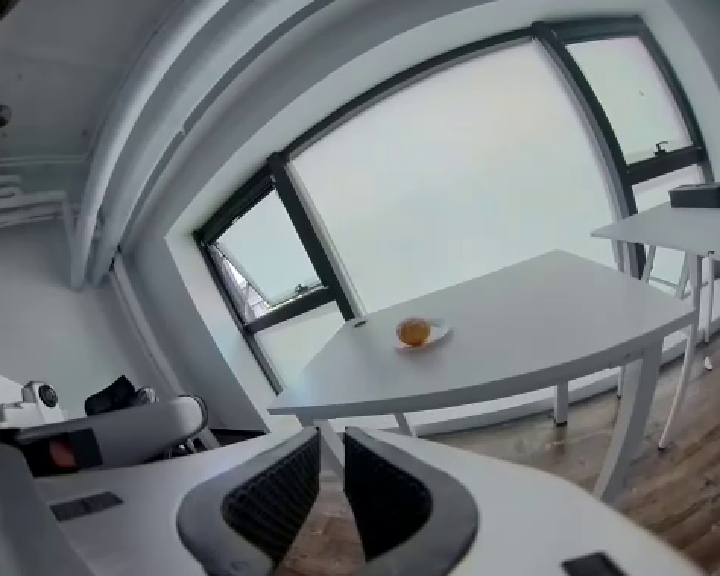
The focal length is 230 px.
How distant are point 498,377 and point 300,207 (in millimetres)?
1253

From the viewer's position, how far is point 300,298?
1447mm

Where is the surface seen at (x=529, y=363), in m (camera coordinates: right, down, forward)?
(0.267, 0.111, 0.311)

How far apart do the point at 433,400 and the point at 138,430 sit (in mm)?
390

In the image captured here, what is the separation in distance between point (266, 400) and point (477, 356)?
1731 mm

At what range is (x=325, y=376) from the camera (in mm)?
580

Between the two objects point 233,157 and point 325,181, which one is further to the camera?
point 325,181

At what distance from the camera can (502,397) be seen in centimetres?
32.6

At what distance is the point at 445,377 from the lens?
1.241 feet

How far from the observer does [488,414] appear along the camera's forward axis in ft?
3.29

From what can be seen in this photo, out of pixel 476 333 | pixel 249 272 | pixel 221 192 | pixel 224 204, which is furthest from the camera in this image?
pixel 249 272

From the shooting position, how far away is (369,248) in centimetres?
132.3

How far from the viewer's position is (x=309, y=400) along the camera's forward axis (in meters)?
0.48

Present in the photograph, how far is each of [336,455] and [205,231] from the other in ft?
5.79

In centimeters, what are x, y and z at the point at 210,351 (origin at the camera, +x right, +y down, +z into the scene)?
(-112.9, 47.3, 147.5)

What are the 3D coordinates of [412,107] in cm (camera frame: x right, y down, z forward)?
(29.2, -93.7, 104.8)

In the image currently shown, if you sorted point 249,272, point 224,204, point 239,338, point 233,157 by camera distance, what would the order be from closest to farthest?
point 233,157 < point 224,204 < point 239,338 < point 249,272

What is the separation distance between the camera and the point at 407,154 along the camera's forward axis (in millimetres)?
1126

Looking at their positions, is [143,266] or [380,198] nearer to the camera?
[380,198]

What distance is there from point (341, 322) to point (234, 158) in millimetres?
1146

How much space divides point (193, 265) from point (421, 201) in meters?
1.61

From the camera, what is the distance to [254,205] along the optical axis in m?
1.41

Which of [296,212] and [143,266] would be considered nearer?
[296,212]
